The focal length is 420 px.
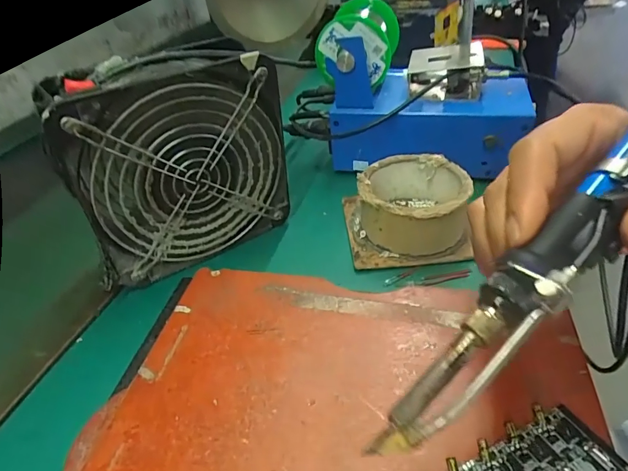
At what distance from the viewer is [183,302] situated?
267 millimetres

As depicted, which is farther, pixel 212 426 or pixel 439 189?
pixel 439 189

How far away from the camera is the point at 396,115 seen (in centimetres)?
37.6

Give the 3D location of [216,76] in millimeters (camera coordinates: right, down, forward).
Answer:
(-63, -103, 272)

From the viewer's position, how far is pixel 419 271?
321mm

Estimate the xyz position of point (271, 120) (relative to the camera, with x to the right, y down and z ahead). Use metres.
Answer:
(-0.031, -0.086, 0.314)

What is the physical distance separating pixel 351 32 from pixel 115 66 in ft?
0.643

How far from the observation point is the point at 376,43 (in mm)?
367

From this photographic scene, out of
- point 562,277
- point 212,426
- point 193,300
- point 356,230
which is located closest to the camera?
point 562,277

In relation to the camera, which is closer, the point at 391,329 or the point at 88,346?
the point at 391,329

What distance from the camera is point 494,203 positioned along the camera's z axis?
0.190m

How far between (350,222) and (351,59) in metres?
0.140

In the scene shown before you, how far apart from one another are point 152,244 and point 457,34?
22.46 inches

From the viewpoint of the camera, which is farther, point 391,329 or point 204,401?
point 391,329

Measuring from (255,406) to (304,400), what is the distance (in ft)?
0.081

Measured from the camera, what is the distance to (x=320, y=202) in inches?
15.92

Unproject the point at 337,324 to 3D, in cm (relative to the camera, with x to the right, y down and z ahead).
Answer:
(1.4, 5.2, 24.3)

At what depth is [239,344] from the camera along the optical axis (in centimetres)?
23.8

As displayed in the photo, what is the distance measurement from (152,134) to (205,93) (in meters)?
0.044

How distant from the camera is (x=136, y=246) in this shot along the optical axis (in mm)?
304

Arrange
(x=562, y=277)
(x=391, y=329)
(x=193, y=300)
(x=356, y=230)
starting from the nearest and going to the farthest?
1. (x=562, y=277)
2. (x=391, y=329)
3. (x=193, y=300)
4. (x=356, y=230)

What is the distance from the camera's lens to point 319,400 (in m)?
0.208

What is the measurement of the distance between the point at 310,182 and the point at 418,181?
0.113m
